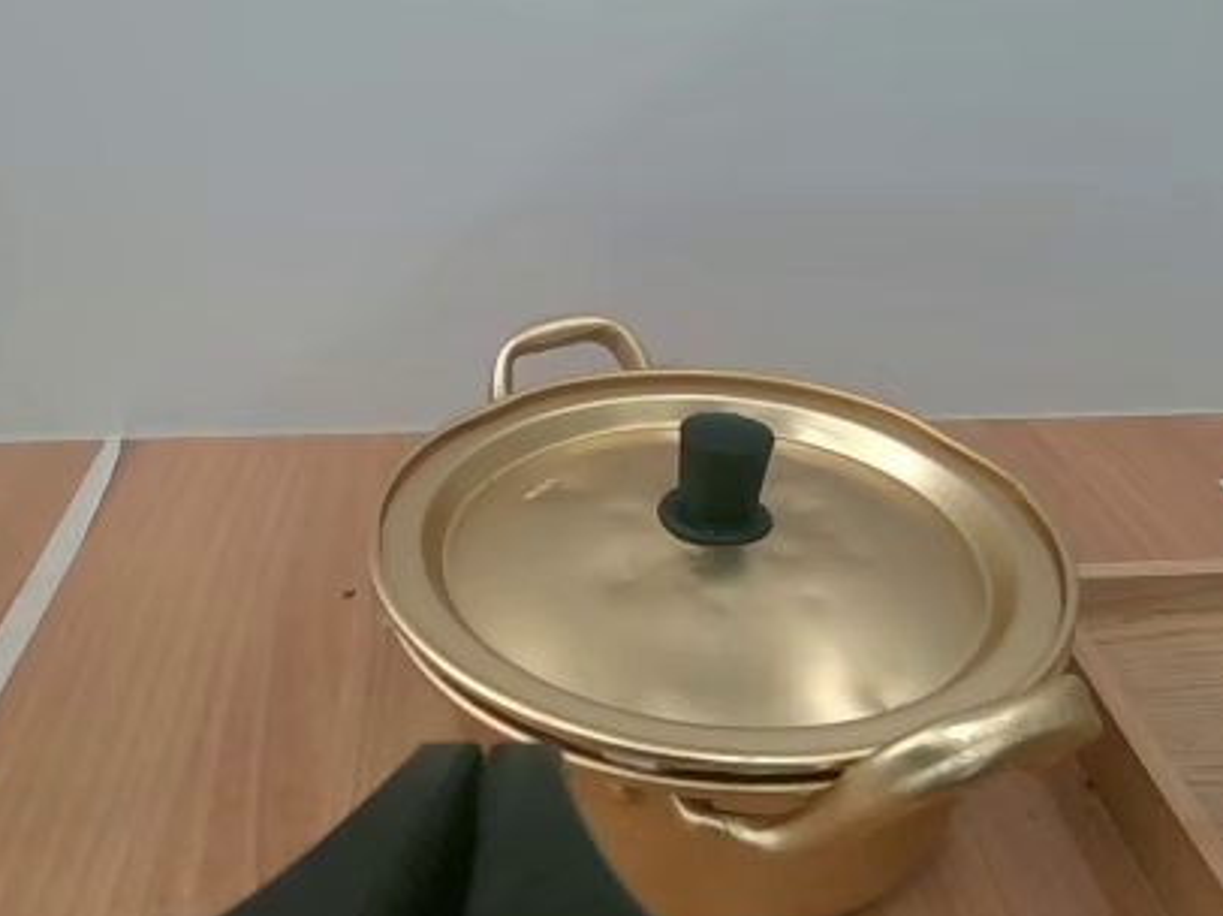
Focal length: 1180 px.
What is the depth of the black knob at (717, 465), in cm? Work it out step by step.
Actual size ≈ 3.1 cm
Endpoints: (714, 544), (719, 415)
Size in the image = sqrt((719 - 714)^2 + (544 - 415)^2) = 129 px
Distance = focal length * actual size / size in the image = 1180 * 3.1 / 129 = 28.4 cm
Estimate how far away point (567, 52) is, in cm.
41.8
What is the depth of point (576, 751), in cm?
23.0
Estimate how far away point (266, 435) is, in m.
0.488
